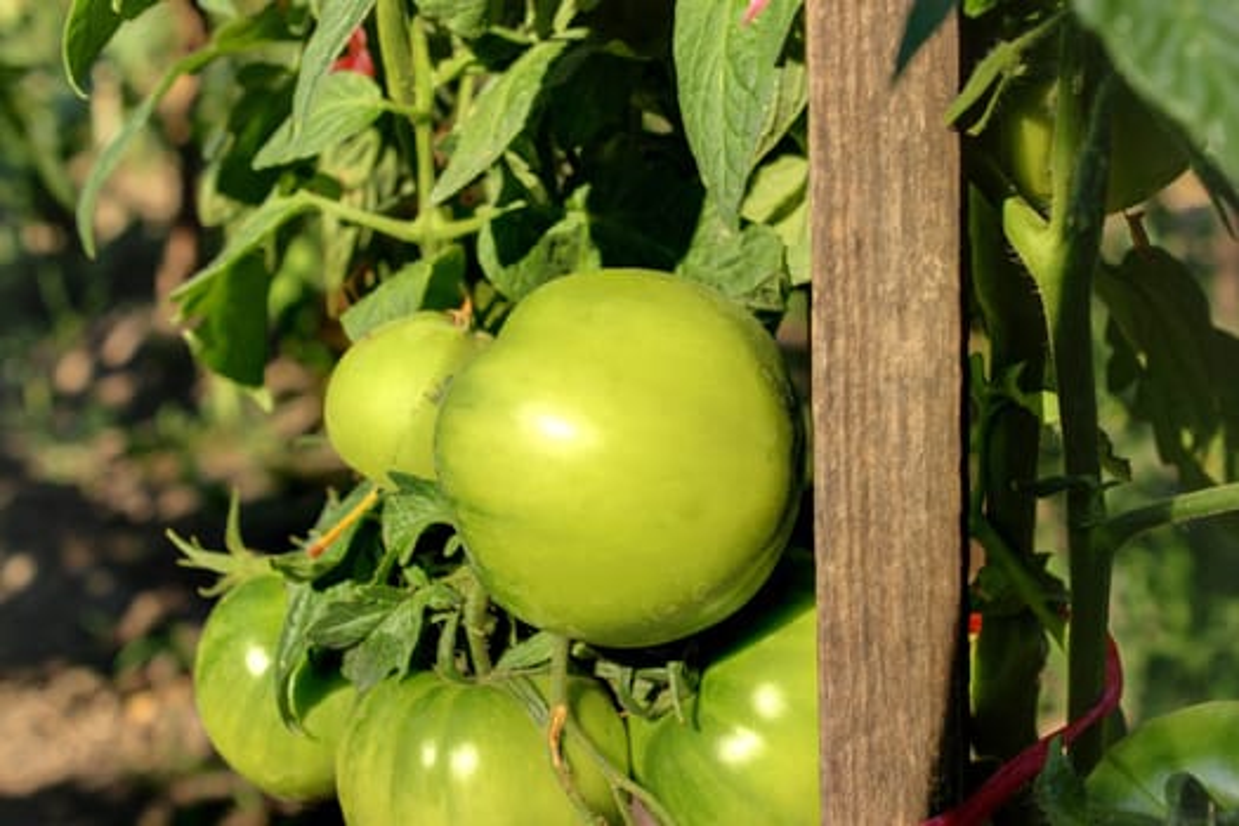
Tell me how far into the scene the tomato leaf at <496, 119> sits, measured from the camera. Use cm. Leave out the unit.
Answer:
62.2
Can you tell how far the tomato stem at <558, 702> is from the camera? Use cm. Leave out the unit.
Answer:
58.9
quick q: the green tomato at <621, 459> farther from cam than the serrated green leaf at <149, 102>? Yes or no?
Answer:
No
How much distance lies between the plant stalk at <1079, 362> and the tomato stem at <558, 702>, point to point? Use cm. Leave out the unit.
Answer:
14.5
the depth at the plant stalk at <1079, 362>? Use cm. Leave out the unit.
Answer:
53.5
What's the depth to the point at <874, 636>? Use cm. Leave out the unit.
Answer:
54.0
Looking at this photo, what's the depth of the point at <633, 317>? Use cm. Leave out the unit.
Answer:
56.2
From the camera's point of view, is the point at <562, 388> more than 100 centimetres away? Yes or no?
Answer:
No
